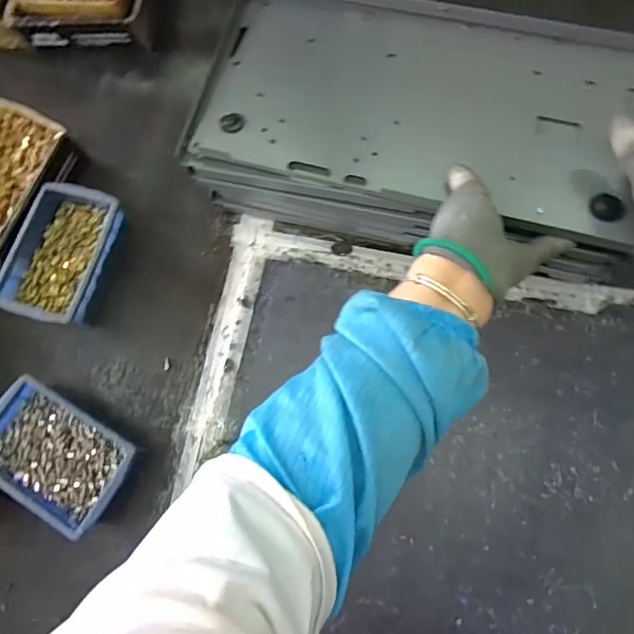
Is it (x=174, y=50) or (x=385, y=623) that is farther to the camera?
(x=174, y=50)

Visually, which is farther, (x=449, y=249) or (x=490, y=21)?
(x=490, y=21)

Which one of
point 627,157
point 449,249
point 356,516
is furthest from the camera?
point 627,157

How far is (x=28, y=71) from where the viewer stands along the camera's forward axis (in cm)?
66.7

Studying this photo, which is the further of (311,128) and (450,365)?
(311,128)

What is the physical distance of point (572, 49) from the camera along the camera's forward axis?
49.8 centimetres

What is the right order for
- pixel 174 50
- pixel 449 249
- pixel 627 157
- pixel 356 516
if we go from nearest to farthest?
pixel 356 516
pixel 449 249
pixel 627 157
pixel 174 50

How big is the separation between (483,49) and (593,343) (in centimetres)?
32.4

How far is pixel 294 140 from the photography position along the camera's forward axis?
0.473 metres

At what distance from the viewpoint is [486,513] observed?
489mm

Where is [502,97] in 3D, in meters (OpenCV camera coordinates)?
(0.182, -0.216, 0.474)

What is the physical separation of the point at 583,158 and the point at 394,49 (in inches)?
8.61

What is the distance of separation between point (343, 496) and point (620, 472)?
1.144ft

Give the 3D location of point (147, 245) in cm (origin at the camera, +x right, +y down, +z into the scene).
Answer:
(-19.8, -8.6, 58.8)

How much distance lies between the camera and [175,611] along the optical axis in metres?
0.212

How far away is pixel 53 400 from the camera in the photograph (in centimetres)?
50.9

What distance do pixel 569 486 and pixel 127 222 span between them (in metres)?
0.553

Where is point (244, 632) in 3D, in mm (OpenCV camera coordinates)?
(-30, 131, 217)

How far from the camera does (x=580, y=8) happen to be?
63.0 centimetres

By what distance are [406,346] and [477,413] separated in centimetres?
23.5

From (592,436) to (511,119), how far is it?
320 mm

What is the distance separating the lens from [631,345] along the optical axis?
1.670 feet

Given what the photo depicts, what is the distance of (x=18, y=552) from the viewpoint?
515 mm
